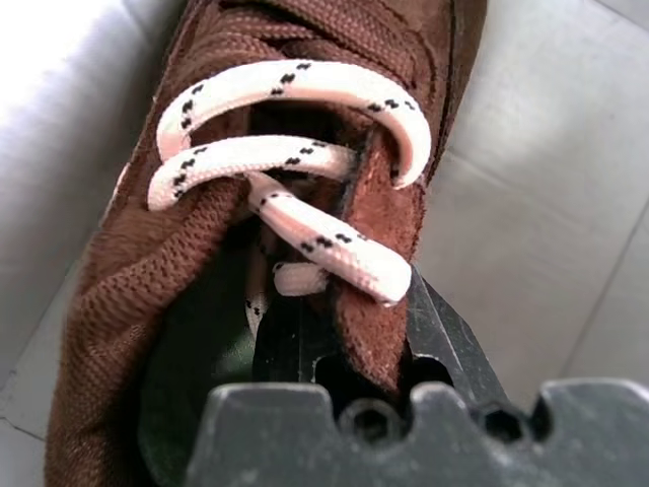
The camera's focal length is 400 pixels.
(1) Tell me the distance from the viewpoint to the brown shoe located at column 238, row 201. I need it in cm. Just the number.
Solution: 6.1
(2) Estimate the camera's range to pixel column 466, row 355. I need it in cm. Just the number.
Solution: 6.1
